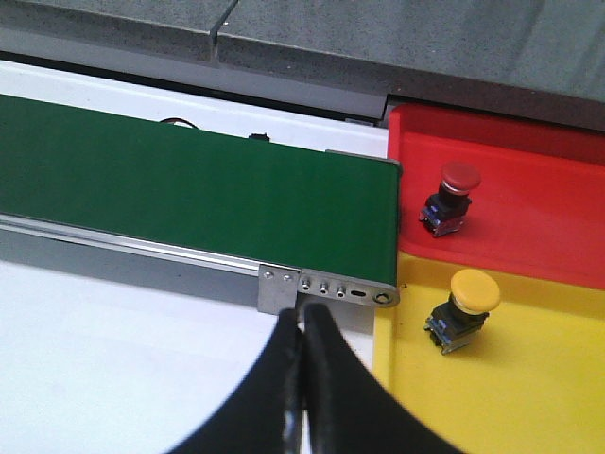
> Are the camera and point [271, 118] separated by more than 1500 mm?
No.
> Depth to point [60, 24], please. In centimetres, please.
Approximately 58.9 cm.
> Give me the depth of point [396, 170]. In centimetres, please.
Approximately 45.9 cm.
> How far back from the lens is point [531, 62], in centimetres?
Approximately 58.1 cm.
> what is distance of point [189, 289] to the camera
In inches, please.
Approximately 16.9 in.
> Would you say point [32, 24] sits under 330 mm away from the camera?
No.
